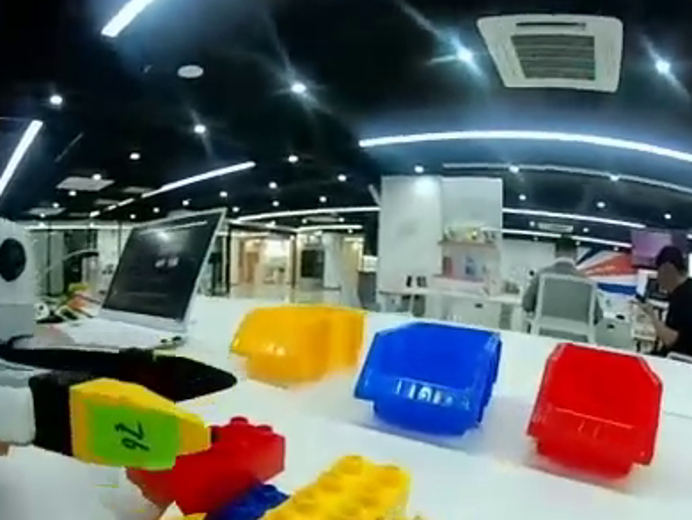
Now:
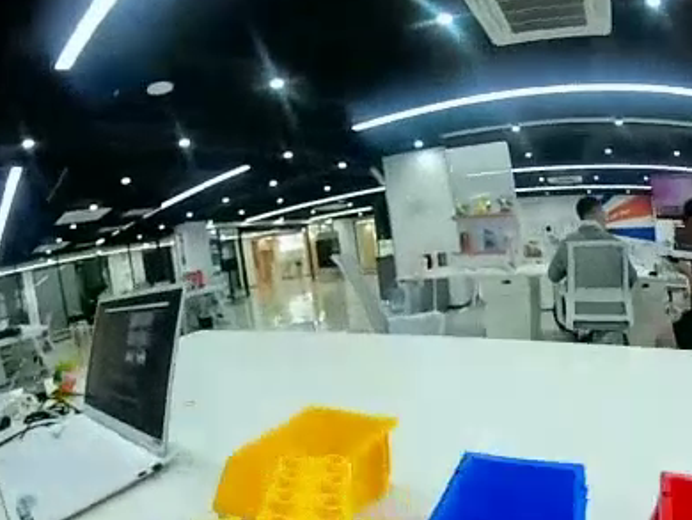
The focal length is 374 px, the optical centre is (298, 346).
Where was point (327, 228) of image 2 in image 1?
[315, 239]
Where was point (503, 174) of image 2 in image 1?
[493, 209]
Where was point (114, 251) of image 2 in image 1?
[105, 226]
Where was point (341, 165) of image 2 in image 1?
[341, 178]
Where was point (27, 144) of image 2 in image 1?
[54, 100]
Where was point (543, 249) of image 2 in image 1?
[522, 287]
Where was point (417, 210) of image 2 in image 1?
[406, 232]
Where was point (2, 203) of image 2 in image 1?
[13, 155]
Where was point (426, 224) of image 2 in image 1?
[413, 246]
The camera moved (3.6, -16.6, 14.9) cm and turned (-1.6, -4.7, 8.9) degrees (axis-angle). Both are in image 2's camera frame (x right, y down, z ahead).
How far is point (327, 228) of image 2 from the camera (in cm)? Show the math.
Same point in image 1: (315, 239)
Lens distortion: small
With the camera's turn undone = (315, 239) rotated by (1.6, 4.7, -8.9) degrees = (328, 223)
Shift in y = 223 - 228 = -5 px, too small to triangulate
Estimated depth ≈ 464.9 cm
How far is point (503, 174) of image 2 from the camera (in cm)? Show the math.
Same point in image 1: (493, 209)
Lens distortion: too large to triangulate
Estimated depth ≈ 318.4 cm
